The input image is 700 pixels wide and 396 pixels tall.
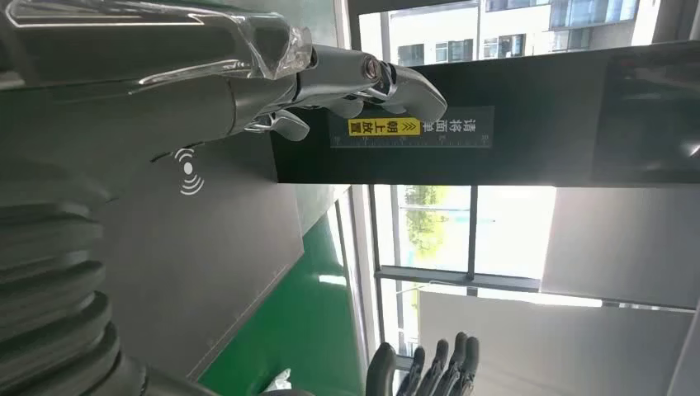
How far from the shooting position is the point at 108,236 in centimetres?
26.2
